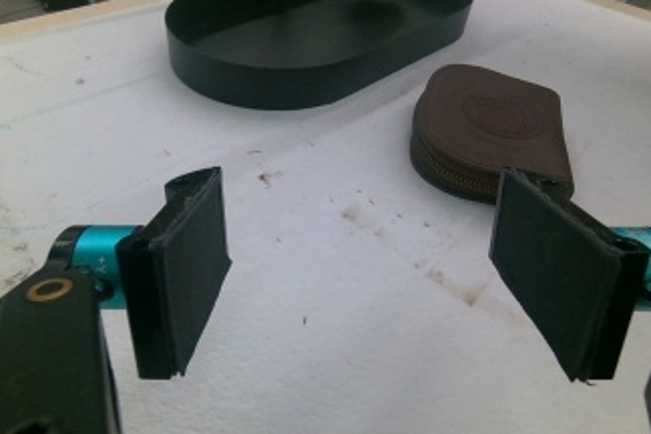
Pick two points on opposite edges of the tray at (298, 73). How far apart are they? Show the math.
Real size ≈ 24.5 cm
Opposite edges: (167, 31), (463, 31)
Size in pixels = 463 − 167 = 296 px
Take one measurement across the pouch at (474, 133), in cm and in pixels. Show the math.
Real size ≈ 8.7 cm
Opposite edges: (412, 133), (563, 133)
Size in pixels = 563 − 412 = 151 px
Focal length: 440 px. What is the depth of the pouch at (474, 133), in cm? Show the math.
Depth = focal length × real size / size in pixels = 440 × 8.7 / 151 = 25.4 cm
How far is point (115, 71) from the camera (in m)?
0.303
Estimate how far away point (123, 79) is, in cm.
29.7
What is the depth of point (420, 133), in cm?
24.1
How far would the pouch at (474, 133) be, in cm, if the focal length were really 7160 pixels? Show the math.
Depth = focal length × real size / size in pixels = 7160 × 8.7 / 151 = 412.5 cm
